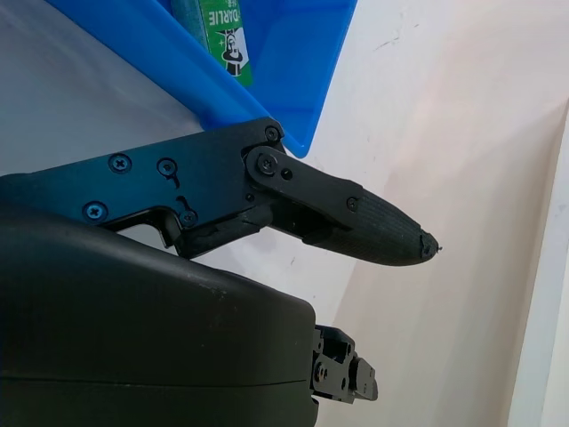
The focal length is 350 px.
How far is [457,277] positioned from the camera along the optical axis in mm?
681

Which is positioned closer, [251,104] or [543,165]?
[251,104]

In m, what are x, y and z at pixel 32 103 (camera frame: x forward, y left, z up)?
(0.177, 0.133, 0.057)

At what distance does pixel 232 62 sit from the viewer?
233 mm

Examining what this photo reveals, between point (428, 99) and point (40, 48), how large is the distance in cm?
84.8

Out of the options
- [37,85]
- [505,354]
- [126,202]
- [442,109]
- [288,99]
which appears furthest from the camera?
[442,109]

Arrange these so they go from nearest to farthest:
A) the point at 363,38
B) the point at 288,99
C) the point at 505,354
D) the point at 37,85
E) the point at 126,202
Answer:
the point at 126,202 < the point at 37,85 < the point at 288,99 < the point at 363,38 < the point at 505,354

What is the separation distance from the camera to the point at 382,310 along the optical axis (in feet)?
2.398

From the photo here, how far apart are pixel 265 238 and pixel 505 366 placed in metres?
0.516

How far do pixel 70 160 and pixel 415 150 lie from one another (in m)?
0.769

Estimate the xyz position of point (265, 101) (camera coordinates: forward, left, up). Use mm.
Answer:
(267, 20, 86)

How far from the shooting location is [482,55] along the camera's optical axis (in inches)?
32.21

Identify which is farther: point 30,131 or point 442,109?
point 442,109

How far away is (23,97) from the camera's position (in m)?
0.174

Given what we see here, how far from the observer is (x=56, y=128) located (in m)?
0.188

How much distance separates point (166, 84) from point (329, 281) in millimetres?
336

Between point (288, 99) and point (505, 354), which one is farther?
point (505, 354)

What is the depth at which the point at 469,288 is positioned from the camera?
663 millimetres

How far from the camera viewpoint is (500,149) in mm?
724

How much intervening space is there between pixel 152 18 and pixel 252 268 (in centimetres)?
23.8

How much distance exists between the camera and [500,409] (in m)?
0.573

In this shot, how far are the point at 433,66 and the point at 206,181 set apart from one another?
67.9 cm

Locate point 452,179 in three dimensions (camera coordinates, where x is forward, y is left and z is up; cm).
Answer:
(75.6, -35.0, 7.6)
